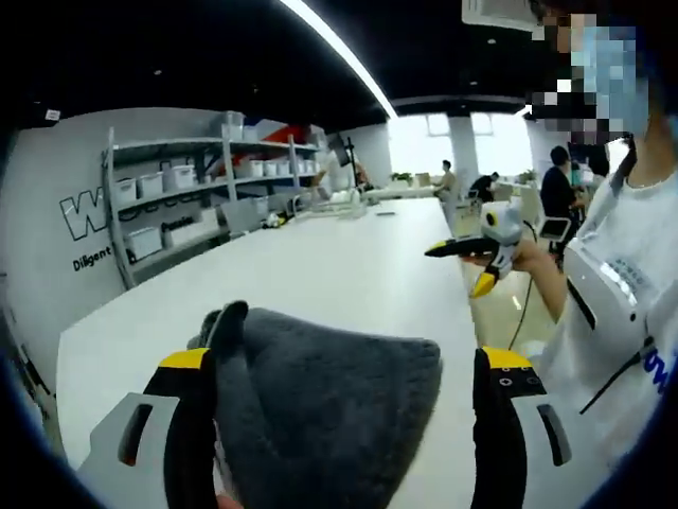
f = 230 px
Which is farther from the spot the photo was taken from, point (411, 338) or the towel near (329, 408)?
point (411, 338)
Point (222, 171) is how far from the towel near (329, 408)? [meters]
3.54m
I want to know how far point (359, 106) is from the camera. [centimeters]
483cm
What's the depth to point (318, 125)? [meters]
5.35m
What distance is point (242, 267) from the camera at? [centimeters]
73cm
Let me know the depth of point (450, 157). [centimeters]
525cm
